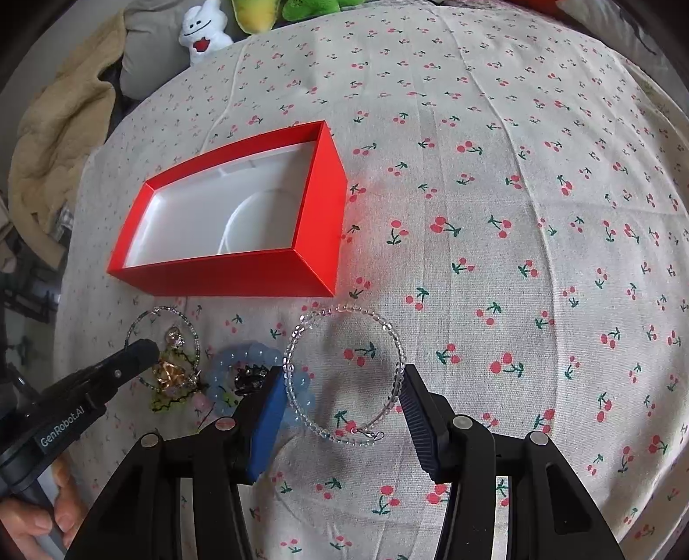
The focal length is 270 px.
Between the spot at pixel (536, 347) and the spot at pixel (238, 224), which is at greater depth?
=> the spot at pixel (238, 224)
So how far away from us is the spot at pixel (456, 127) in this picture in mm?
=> roughly 172 mm
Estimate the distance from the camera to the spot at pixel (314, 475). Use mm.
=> roughly 114 mm
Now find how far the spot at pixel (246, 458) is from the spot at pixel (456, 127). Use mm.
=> roughly 232 mm
